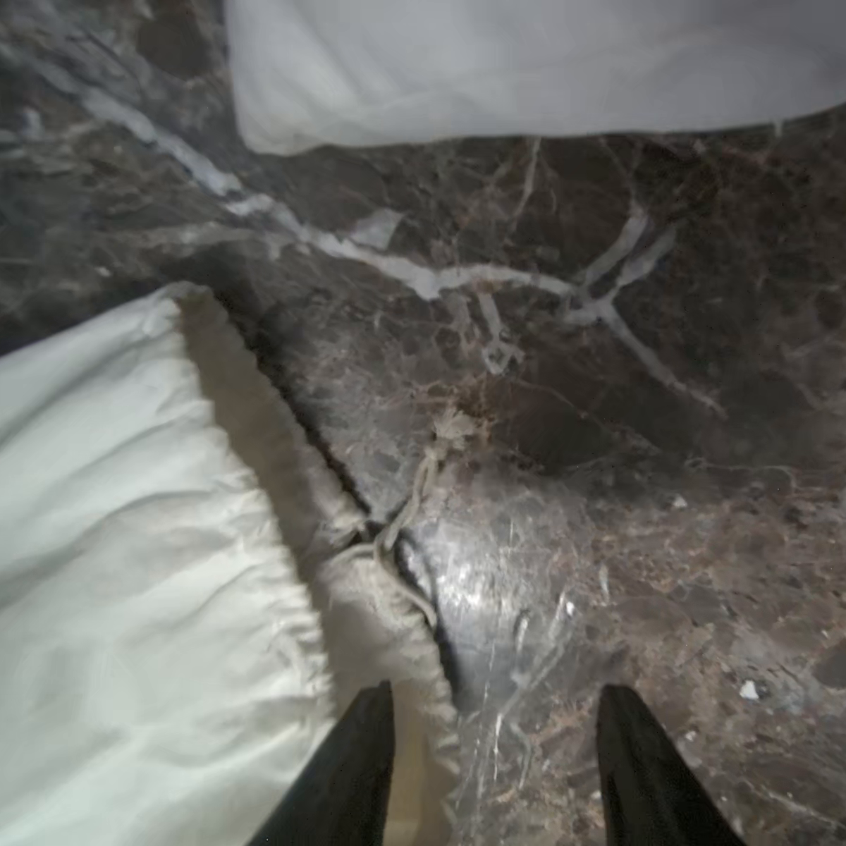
Q: how far from the cream cloth soil bag located at (89, 674) are the gripper tips right now
A: 23 centimeters
B: 2 centimeters
C: 5 centimeters
D: 10 centimeters
A: D: 10 centimeters
